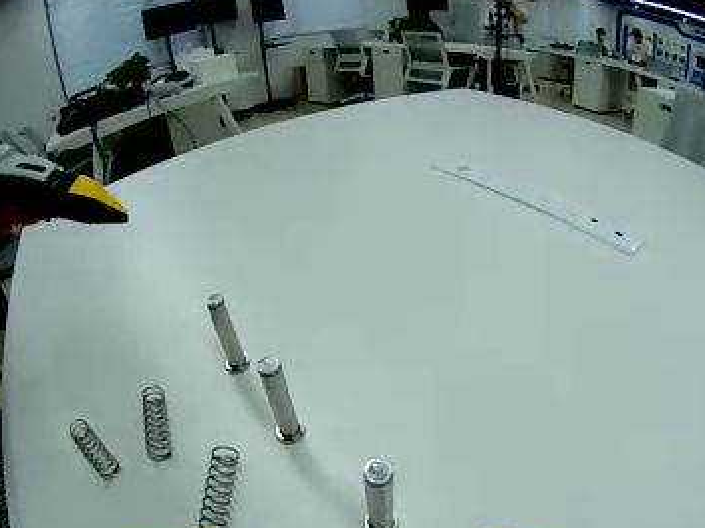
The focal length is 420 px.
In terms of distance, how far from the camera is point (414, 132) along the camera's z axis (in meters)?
0.748

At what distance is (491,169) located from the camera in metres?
0.566

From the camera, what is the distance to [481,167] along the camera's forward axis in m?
0.569

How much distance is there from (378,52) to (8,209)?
403.0cm

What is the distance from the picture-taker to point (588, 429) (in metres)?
0.208

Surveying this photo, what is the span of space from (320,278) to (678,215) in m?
0.497

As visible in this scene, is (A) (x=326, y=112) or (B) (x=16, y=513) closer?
(B) (x=16, y=513)

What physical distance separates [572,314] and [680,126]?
3.786ft

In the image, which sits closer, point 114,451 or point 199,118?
point 114,451

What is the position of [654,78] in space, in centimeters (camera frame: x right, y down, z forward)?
(343.6, -238.1, 360.6)

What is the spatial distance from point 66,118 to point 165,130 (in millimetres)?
854

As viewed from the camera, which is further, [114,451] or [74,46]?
[74,46]

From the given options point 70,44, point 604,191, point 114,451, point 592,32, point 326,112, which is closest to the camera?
point 114,451

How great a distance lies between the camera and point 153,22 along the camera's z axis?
3.394 metres

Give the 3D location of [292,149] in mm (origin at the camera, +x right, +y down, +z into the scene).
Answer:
(-101, -201, 706)

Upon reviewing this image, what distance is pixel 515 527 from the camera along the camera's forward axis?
0.165 m

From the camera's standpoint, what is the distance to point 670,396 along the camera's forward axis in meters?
0.218

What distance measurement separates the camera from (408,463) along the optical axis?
0.669 feet

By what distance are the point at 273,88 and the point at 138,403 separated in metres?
5.090

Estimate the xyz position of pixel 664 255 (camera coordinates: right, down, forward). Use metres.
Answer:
(0.340, -0.028, 0.369)

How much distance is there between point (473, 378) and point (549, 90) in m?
6.452

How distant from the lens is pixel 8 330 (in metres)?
0.348

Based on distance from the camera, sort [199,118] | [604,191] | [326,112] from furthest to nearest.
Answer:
[199,118]
[326,112]
[604,191]
